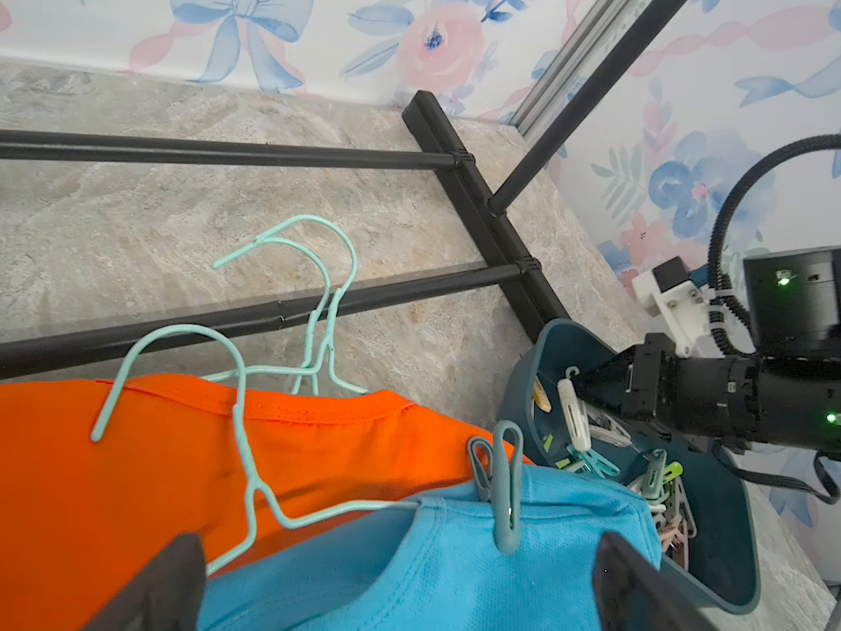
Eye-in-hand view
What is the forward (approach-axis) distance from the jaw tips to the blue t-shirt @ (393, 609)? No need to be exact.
5cm
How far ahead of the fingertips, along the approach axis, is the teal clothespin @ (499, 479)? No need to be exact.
12cm
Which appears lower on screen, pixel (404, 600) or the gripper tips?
Pixel (404, 600)
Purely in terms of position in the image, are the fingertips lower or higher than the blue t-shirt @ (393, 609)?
Higher
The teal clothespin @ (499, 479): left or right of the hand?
Right
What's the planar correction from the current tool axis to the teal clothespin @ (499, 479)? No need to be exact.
5cm right and 11cm down
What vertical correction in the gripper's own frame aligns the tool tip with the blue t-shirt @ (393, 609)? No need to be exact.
10cm down
